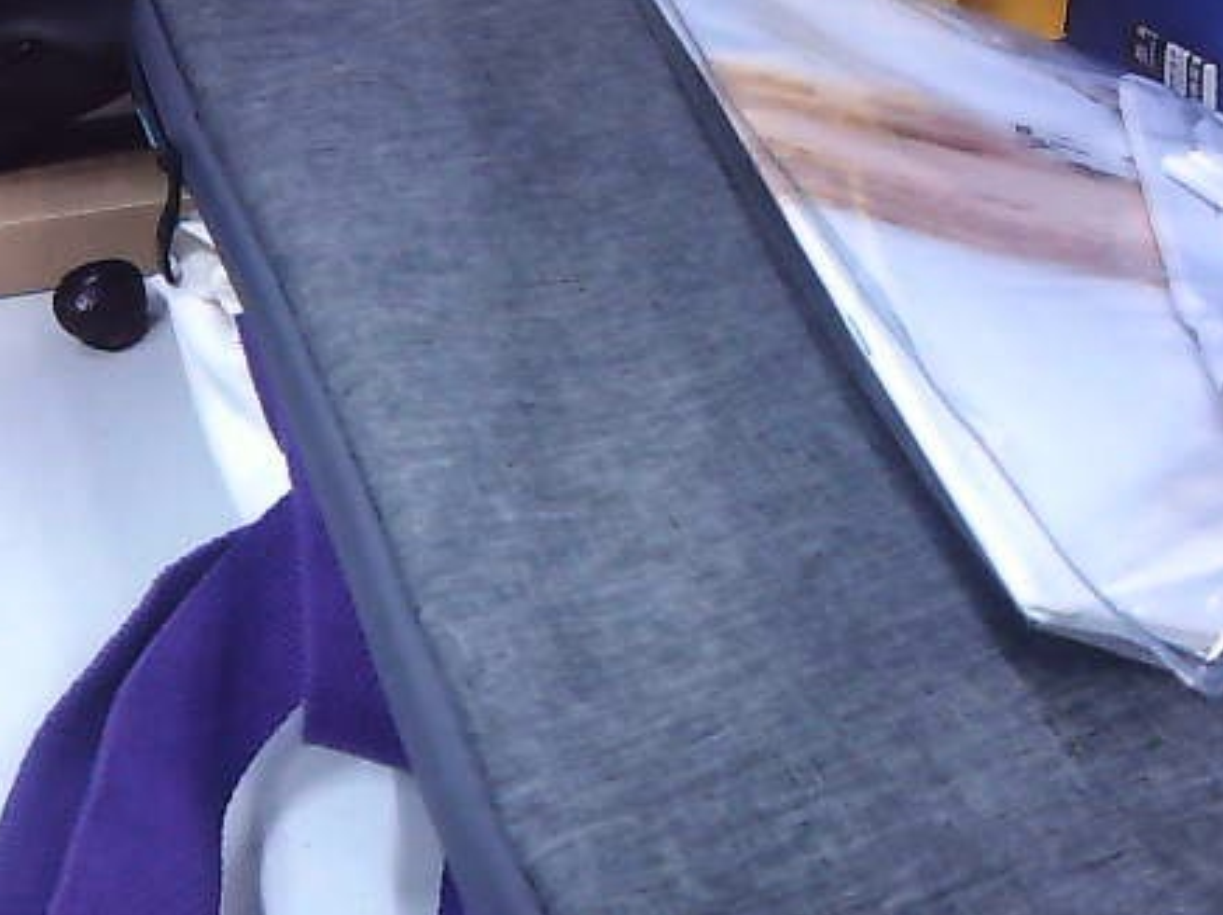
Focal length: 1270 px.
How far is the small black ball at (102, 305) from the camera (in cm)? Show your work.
Actual span ~ 2.9 cm
Edge pixels: (102, 261), (102, 351)
Span in the image = 351 - 261 = 90 px
Distance = focal length * actual span / span in the image = 1270 * 2.9 / 90 = 40.9 cm
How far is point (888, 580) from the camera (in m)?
0.188
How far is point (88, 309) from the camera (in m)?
0.411
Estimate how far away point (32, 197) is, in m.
0.456
